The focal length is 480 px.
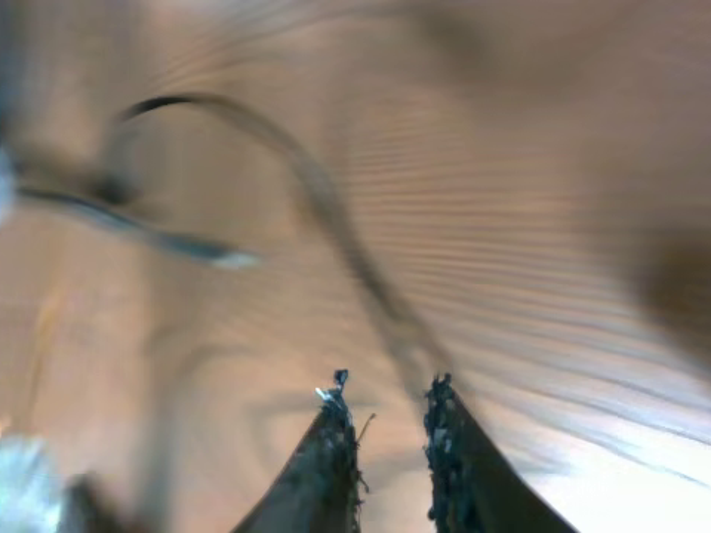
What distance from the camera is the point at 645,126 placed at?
0.444 feet

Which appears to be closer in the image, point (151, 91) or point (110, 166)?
point (151, 91)

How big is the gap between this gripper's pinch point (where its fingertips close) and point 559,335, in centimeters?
8.3

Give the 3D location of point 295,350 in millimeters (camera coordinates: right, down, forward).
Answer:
(-32, 45, 260)

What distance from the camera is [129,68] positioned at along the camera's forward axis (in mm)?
592

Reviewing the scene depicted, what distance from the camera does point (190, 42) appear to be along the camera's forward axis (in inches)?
17.21

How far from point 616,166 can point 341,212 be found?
0.133 meters

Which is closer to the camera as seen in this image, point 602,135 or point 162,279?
point 602,135

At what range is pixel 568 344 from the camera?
0.147m

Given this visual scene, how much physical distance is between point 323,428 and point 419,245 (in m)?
0.125

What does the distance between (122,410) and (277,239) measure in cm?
30.7

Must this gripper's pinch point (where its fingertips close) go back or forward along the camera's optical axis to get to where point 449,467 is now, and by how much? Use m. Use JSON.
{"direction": "back", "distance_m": 0.026}

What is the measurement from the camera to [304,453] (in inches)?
2.98

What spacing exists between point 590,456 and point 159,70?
0.523 metres

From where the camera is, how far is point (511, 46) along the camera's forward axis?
6.82 inches

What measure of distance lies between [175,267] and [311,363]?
212mm

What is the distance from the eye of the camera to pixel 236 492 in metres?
0.294

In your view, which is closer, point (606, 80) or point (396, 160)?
point (606, 80)

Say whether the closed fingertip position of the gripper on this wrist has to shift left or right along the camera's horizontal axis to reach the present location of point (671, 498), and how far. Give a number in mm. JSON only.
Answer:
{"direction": "right", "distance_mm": 79}

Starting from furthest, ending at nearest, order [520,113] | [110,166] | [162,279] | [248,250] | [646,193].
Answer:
1. [110,166]
2. [162,279]
3. [248,250]
4. [520,113]
5. [646,193]

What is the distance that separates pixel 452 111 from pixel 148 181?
1.257 ft

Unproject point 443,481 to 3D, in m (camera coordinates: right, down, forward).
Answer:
(0.012, 0.030, 0.067)

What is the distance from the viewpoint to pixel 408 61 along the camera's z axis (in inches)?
8.48

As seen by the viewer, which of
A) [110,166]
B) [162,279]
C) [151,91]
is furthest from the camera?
[110,166]

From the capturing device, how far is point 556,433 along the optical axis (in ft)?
0.482

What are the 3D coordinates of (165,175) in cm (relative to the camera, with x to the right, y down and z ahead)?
(-17.6, -8.5, 45.3)

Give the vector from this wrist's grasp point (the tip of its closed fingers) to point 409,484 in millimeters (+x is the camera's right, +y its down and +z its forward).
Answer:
(18, 53, 95)
